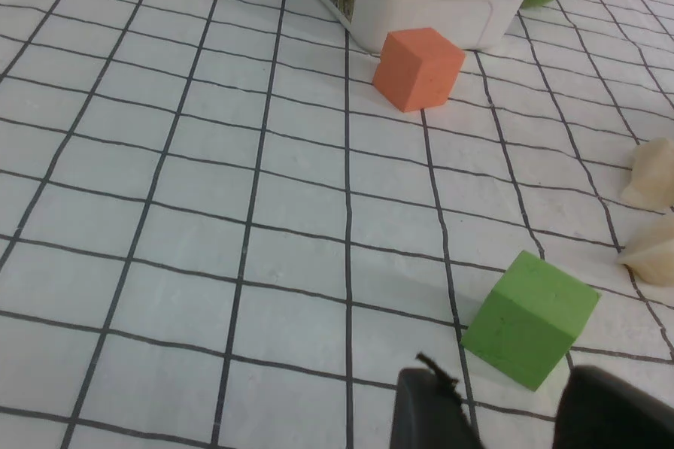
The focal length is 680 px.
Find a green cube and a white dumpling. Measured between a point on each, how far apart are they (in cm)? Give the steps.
Green cube: at (538, 307), depth ≈ 26.1 cm
White dumpling: at (651, 192), depth ≈ 39.3 cm
Gap in the image plane ≈ 13.5 cm
Depth gap = 39.3 - 26.1 = 13.2 cm
Distance = √(gap in the image plane² + depth gap²) = √(13.5² + 13.2²) = 18.9 cm
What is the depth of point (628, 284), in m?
0.340
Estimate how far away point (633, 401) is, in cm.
10.2
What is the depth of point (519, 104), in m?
0.457
